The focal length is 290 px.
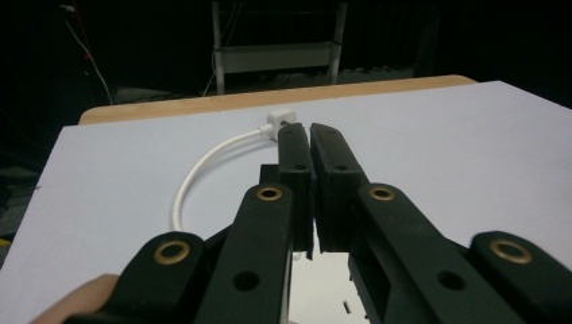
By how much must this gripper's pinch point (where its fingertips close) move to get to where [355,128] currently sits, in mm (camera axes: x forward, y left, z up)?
(313, -90, 50)

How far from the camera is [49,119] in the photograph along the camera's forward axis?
4.088 feet

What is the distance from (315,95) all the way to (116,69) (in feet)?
5.820

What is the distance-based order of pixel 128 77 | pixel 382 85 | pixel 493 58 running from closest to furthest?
pixel 382 85
pixel 493 58
pixel 128 77

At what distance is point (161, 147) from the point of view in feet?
1.170

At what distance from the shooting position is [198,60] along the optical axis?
6.102 ft

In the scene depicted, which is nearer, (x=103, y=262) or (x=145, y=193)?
(x=103, y=262)

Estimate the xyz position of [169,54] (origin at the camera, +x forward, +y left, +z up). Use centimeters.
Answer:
(181.7, 72.8, 67.1)

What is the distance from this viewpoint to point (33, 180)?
1.277 meters

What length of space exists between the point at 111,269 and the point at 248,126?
0.813 feet

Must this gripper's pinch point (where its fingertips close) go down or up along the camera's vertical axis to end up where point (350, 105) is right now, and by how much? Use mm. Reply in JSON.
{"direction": "up", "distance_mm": 96}

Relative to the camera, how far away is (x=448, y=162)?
0.365 metres

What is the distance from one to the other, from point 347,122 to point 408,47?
2424mm

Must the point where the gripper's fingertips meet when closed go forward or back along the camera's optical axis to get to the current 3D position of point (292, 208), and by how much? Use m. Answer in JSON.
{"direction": "back", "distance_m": 0.039}

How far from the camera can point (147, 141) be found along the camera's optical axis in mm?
366

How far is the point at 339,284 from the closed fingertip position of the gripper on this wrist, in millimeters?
120

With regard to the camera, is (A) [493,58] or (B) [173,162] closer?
(B) [173,162]

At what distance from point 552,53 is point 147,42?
1961mm

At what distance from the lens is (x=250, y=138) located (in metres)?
0.388

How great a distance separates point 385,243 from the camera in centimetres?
6.2

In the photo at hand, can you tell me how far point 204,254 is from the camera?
2.44 inches

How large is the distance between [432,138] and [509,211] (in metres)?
0.145

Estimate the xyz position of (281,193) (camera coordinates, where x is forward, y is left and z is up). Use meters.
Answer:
(0.077, 0.001, -0.008)

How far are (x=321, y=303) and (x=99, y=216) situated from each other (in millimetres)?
208

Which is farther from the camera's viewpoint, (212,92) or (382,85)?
(212,92)

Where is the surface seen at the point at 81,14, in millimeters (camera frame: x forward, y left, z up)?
(1666, 1173, 850)

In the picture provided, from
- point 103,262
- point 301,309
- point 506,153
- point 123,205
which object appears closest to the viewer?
point 301,309
